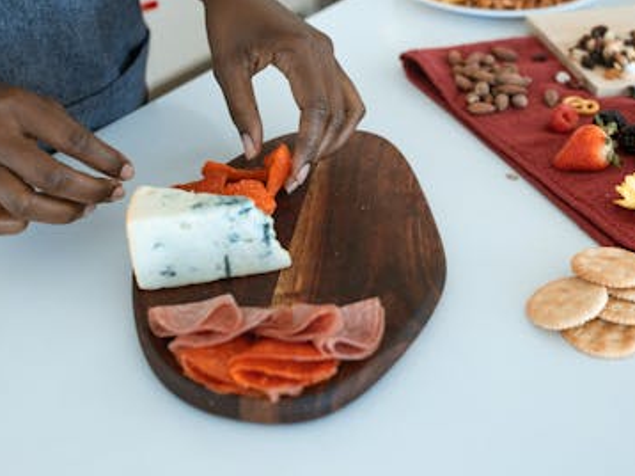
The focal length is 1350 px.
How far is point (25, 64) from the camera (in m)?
1.21
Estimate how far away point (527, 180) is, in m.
1.13
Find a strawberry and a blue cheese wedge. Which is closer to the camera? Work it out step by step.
Strawberry: at (586, 150), depth ≈ 110.9 cm
Blue cheese wedge: at (197, 238), depth ≈ 98.3 cm
Compare the depths: 98.3 < 110.9
Closer to the camera: blue cheese wedge
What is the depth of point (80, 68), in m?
1.26
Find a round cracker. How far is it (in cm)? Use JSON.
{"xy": [607, 338], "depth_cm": 95.9}
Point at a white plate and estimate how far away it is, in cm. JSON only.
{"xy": [495, 13], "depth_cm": 139.2}
